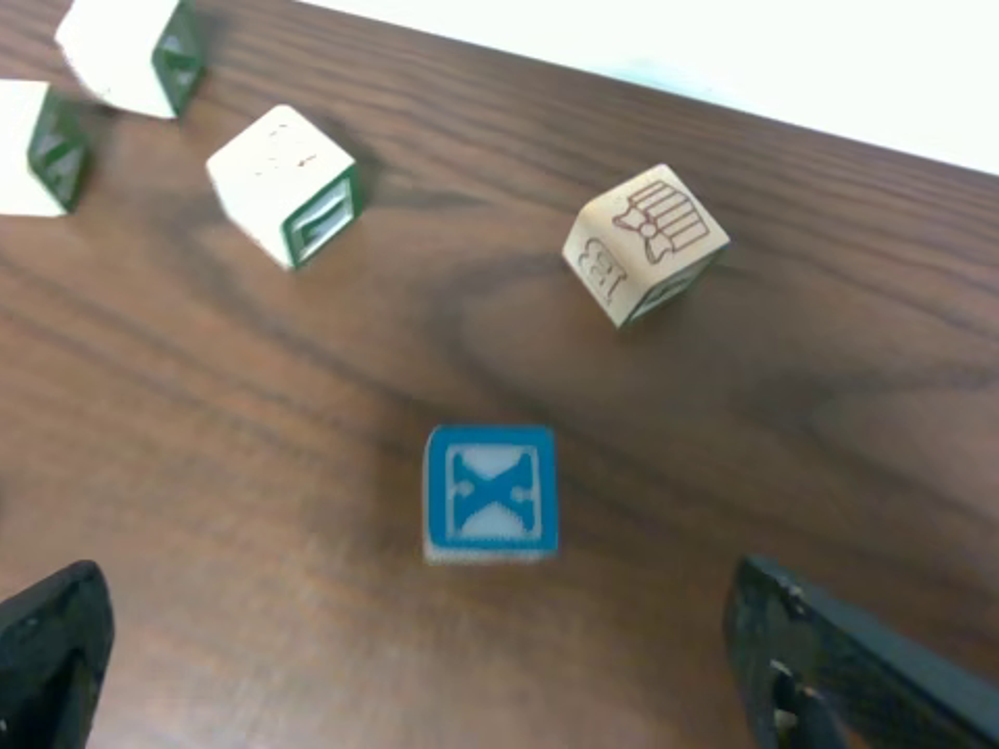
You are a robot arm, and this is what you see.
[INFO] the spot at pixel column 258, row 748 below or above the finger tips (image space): below
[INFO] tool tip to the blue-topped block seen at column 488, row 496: 6.7 cm
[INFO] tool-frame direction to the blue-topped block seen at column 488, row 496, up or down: down
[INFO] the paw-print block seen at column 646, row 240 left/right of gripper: right
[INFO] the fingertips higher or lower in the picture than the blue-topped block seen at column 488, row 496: lower
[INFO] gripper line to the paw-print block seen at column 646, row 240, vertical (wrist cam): up by 2.7 cm
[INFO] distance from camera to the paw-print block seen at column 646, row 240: 18.5 cm
